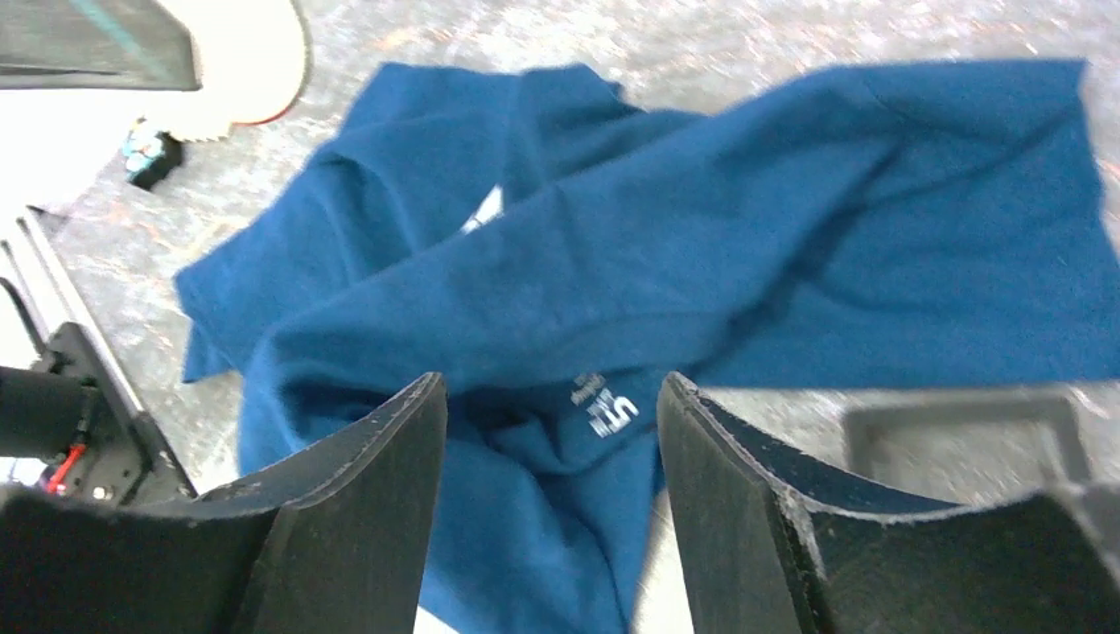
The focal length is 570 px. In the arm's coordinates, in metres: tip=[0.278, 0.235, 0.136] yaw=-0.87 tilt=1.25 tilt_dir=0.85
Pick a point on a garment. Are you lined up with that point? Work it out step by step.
Garment: pixel (838, 237)
Where the gripper would land if lowered vertically: (663, 438)
Error right in the image ≈ 0.083 m
Error up in the image ≈ 0.081 m
Image right, in the arm's axes = (cos(yaw), sin(yaw)) = (cos(-0.87), sin(-0.87)) = (0.645, -0.764)
Image up, in the arm's axes = (-sin(yaw), cos(yaw)) = (0.764, 0.645)
Move = error right * image right + error up * image up = 0.083 * (0.645, -0.764) + 0.081 * (0.764, 0.645) = (0.115, -0.011) m
New position = tip + move = (0.278, 0.235) + (0.115, -0.011) = (0.393, 0.224) m
Distance to move = sqrt(0.115^2 + (-0.011)^2) = 0.116 m
Lined up (within 0.02 m)? 0.116 >= 0.02, so no
